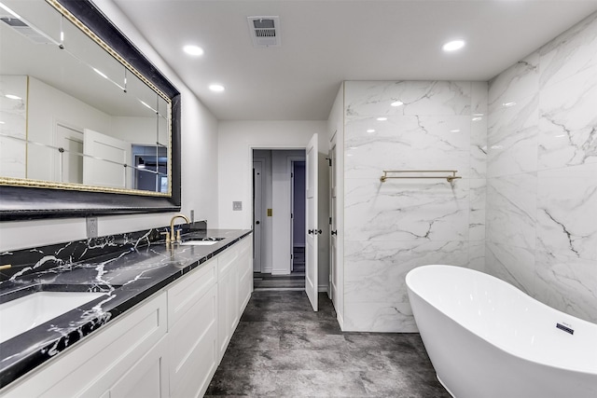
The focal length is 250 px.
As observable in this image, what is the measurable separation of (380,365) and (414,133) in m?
2.06

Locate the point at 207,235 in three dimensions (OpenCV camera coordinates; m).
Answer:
(-0.90, 0.36, 2.48)

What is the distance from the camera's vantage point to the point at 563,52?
172cm

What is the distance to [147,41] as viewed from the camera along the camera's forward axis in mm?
1829

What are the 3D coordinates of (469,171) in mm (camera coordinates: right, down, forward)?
(1670, -264, 2443)

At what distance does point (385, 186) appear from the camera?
8.00ft

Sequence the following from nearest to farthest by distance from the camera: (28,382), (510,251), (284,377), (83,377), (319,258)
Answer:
1. (28,382)
2. (83,377)
3. (284,377)
4. (510,251)
5. (319,258)

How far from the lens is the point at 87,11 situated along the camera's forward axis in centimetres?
132

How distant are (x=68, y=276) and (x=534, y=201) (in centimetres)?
292

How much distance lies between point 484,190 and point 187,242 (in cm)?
279

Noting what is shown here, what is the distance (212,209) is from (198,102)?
129 centimetres

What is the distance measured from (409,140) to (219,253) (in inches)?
79.3

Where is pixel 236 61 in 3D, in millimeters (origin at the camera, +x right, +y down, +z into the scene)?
(-512, -1139, 2066)

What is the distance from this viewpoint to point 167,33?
1.73 meters

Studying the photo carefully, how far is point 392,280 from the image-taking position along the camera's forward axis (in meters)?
2.45

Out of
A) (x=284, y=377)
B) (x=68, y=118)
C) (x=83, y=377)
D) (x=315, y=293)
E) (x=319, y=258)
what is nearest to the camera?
(x=83, y=377)

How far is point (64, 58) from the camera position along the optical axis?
1226 millimetres

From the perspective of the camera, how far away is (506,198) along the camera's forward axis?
7.20ft

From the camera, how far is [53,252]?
1.16 metres

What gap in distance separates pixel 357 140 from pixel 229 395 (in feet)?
7.45

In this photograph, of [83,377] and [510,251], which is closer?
[83,377]

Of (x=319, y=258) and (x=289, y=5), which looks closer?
(x=289, y=5)
